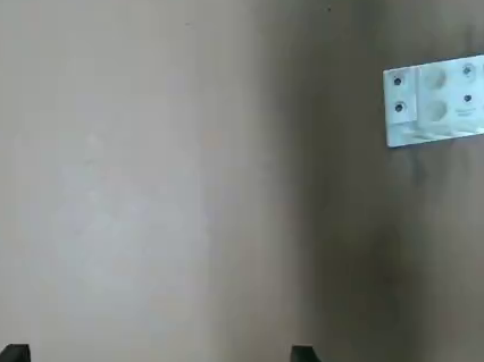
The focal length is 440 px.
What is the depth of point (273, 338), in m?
0.658
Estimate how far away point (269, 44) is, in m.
0.563
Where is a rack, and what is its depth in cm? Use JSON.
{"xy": [469, 107], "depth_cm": 52.3}
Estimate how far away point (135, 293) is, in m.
0.645
